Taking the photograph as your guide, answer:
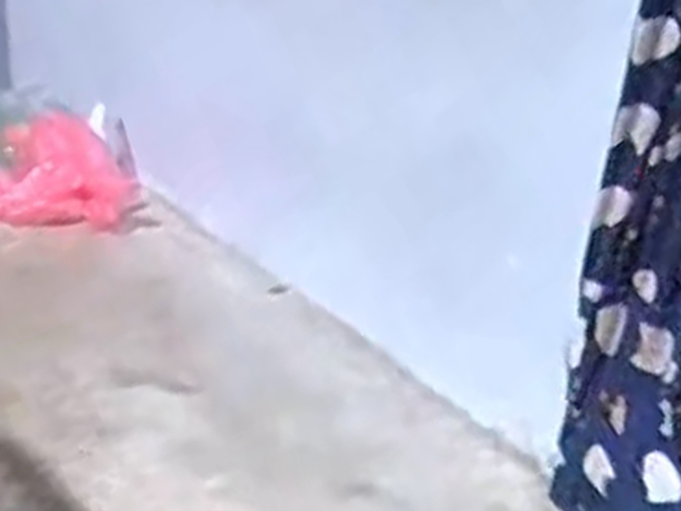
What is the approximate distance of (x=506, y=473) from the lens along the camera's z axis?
0.87 metres

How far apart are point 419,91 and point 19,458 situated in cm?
74.4

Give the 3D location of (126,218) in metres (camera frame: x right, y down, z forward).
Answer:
(-0.242, -0.042, 1.216)

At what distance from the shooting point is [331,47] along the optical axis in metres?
1.40

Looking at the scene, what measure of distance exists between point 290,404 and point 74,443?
197 millimetres

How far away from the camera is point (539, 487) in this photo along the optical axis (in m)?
0.85

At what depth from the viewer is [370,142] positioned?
142.2 cm

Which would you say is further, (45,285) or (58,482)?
(45,285)

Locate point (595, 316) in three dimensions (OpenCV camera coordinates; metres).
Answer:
(0.166, 0.040, 0.746)

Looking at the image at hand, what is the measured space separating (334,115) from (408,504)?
0.69 meters

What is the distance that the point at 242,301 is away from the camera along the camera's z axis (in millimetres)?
1104

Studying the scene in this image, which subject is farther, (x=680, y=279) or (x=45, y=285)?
(x=45, y=285)

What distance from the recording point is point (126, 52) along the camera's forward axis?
57.84 inches

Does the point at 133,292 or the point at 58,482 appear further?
the point at 133,292

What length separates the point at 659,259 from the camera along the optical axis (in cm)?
68.8

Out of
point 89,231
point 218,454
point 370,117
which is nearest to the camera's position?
point 218,454

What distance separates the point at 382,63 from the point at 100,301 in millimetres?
536

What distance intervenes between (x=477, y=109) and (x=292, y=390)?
53.9 centimetres

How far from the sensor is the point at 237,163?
4.899 feet

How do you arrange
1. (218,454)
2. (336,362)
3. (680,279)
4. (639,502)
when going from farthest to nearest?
1. (336,362)
2. (218,454)
3. (639,502)
4. (680,279)

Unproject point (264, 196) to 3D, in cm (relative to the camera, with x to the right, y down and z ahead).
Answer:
(-10.5, -8.1, 149.7)

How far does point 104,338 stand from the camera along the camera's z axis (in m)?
0.97

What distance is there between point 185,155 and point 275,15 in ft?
0.78
